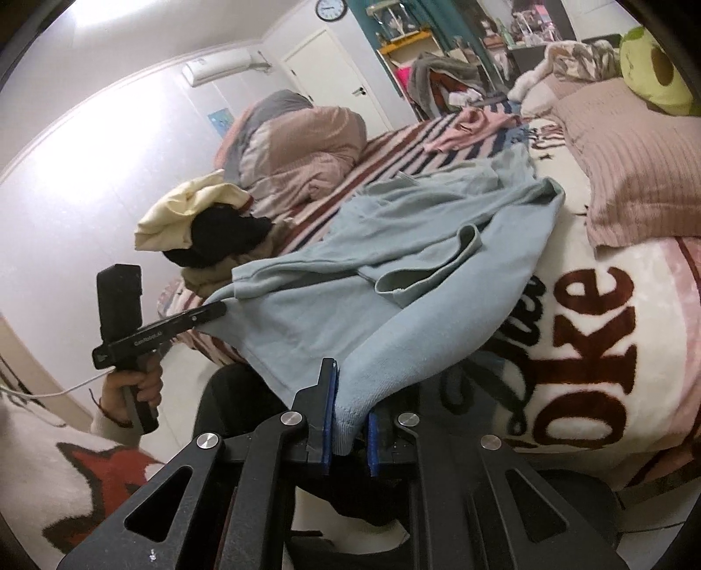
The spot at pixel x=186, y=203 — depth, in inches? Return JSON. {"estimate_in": 17.8}
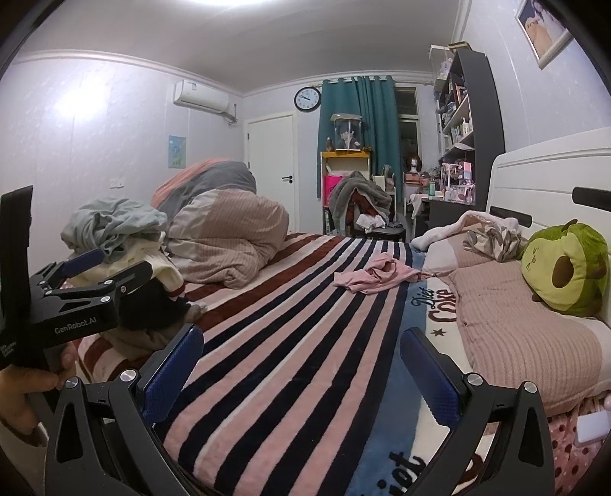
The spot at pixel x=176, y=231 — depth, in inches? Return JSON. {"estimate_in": 32.3}
